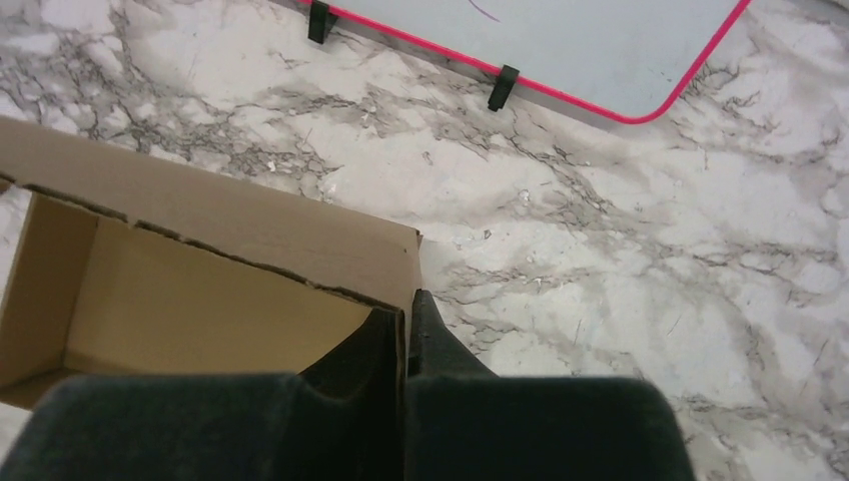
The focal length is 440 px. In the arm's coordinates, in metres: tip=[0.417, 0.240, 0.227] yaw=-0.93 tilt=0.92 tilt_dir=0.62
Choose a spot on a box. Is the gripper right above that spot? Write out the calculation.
Box: pixel (192, 273)
Going straight down, the gripper lands at: (417, 277)
Gap right in the picture: about -0.180 m
Gap up in the picture: about 0.007 m
Picture right, in the arm's axes = (cos(yaw), sin(yaw)) = (cos(-0.93), sin(-0.93)) = (0.598, -0.802)
Picture up, in the arm's axes = (-sin(yaw), cos(yaw)) = (0.802, 0.598)
Move = gap right * picture right + gap up * picture up = -0.180 * (0.598, -0.802) + 0.007 * (0.802, 0.598) = (-0.102, 0.149) m
Target = tip + move = (0.417, 0.240) + (-0.102, 0.149) = (0.315, 0.389) m
Length of the move = sqrt((-0.102)^2 + 0.149^2) = 0.181 m
Lined up (within 0.02 m)? 0.181 >= 0.02, so no
